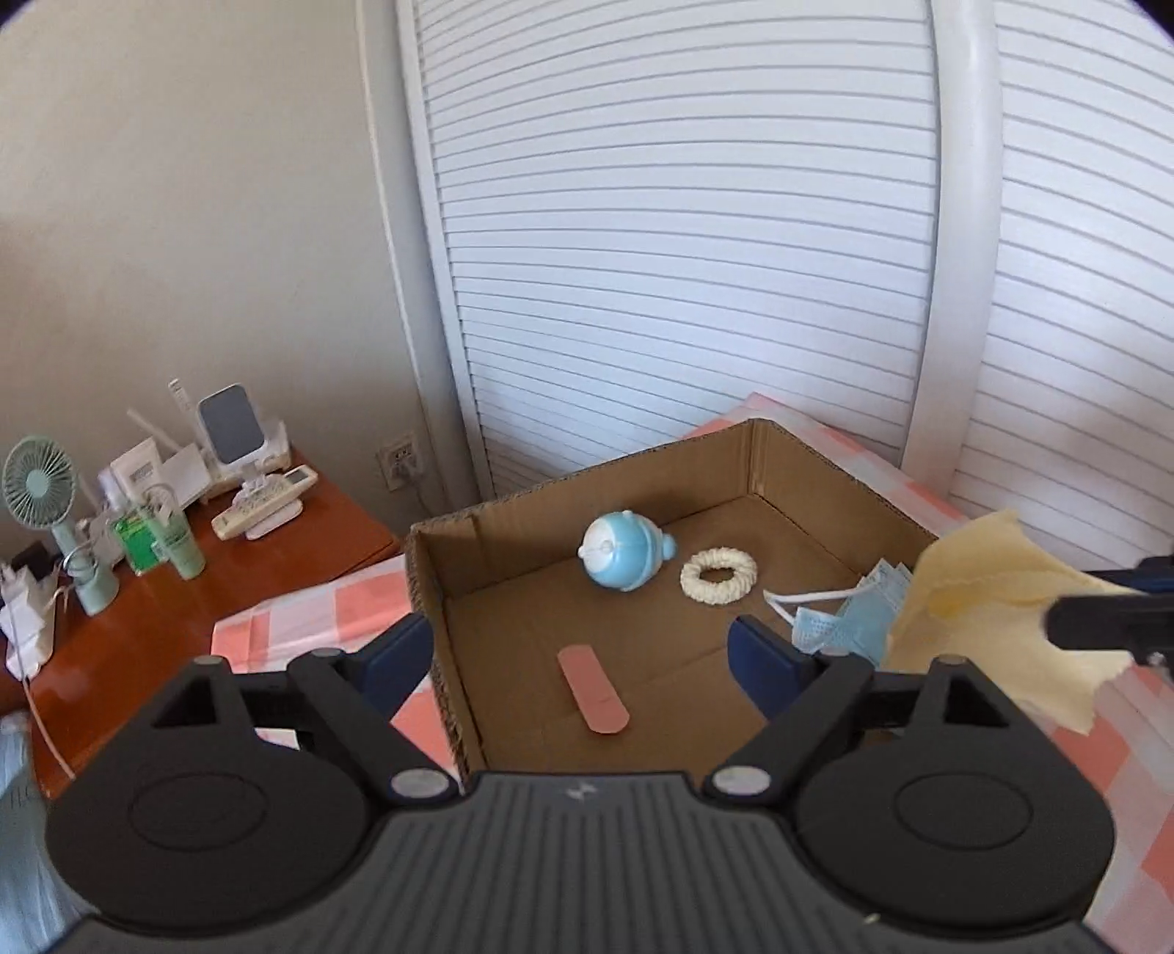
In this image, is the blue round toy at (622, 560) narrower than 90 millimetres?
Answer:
Yes.
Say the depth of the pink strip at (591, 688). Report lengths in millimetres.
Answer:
Roughly 269 millimetres from the viewpoint.
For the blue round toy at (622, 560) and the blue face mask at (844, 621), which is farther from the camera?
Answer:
The blue round toy is deeper.
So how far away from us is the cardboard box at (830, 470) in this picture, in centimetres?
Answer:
It's roughly 31.5 centimetres from the lens.
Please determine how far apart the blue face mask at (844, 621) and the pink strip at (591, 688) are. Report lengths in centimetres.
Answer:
approx 13.0 centimetres
